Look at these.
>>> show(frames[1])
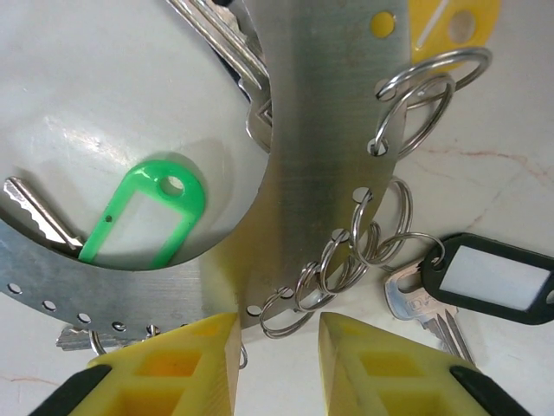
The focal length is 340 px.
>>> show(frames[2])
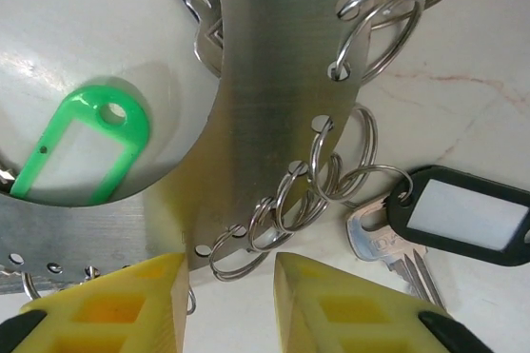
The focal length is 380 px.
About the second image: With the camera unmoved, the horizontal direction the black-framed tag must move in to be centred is left.
